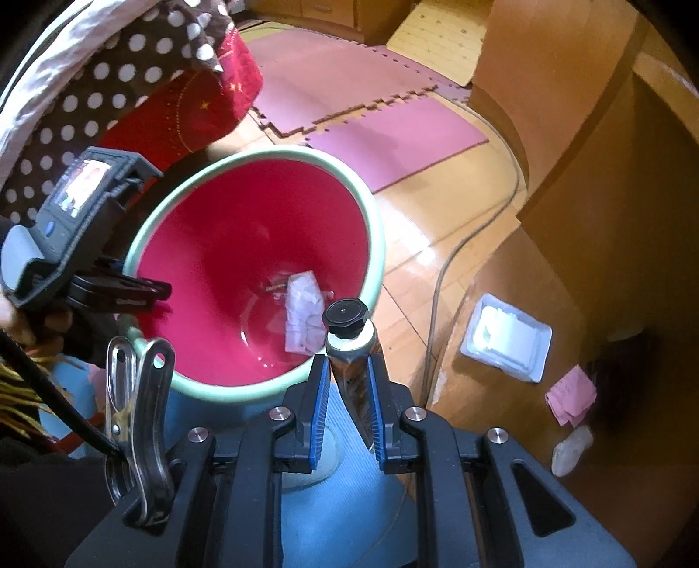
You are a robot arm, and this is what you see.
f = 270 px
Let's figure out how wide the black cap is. 1.7 cm or so.
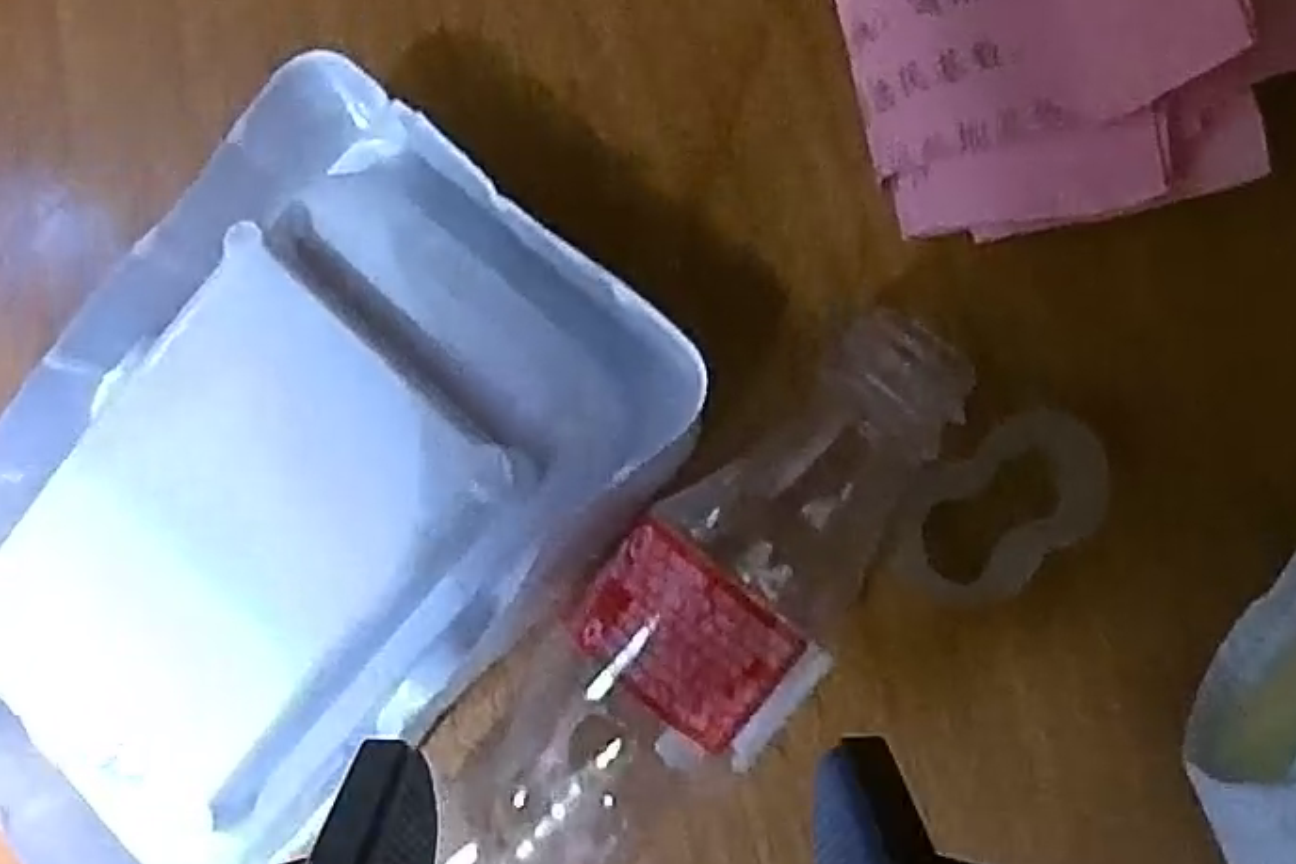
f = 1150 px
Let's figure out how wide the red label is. 1.8 cm or so.
